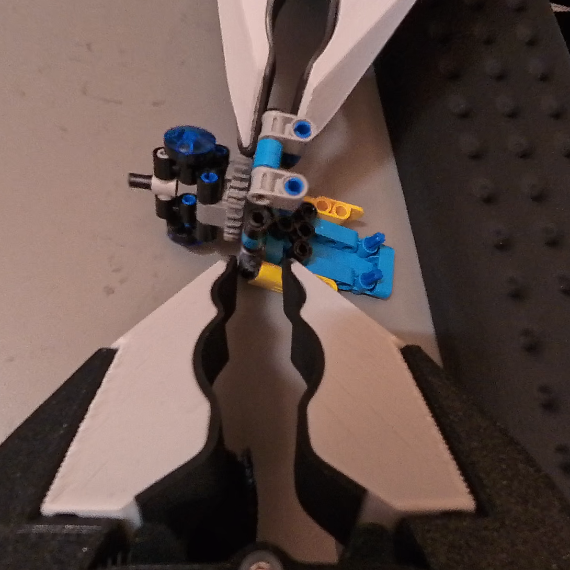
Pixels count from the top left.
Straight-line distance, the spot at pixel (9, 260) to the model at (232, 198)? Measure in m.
It's about 0.082 m.
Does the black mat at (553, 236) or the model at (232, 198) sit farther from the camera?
I think the black mat.
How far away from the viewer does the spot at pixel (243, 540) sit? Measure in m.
Depth: 0.134 m.
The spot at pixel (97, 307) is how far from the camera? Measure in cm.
Estimated at 14.6 cm.
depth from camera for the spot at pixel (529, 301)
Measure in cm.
17.2 cm or so.
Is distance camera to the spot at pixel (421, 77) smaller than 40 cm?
yep
